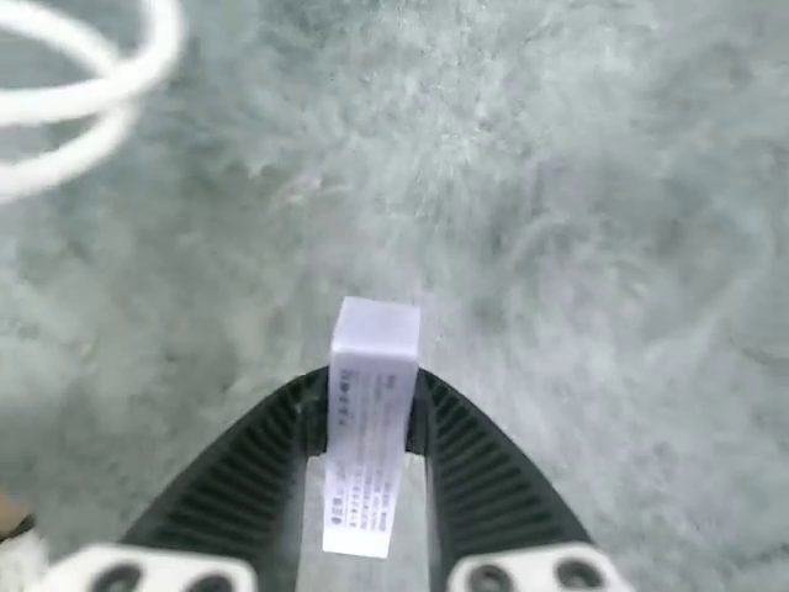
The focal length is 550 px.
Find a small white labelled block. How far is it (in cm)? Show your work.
Pixel: (375, 352)
Edges: (328, 422), (406, 432)
Size in the image = √((406 - 328)² + (432 - 422)²) = 79 px
Physical size ≈ 1.8 cm
Depth = focal length · physical size / size in the image = 550 · 1.8 / 79 = 12.5 cm
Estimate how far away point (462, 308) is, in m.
0.19
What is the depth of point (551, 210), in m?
0.18
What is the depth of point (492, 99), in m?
0.17
